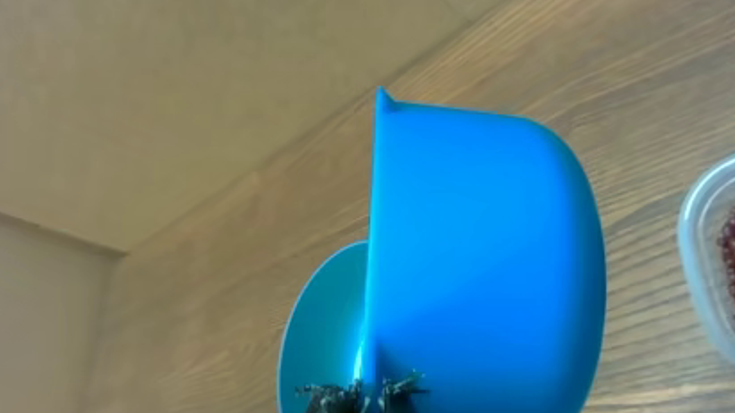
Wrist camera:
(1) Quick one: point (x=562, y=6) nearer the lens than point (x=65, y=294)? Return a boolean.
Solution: true
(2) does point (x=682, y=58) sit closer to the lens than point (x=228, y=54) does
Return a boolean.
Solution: true
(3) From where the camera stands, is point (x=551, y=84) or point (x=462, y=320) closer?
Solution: point (x=462, y=320)
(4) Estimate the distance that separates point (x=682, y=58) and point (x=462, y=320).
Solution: 38.8 cm
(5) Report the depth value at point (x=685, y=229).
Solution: 29.0 cm
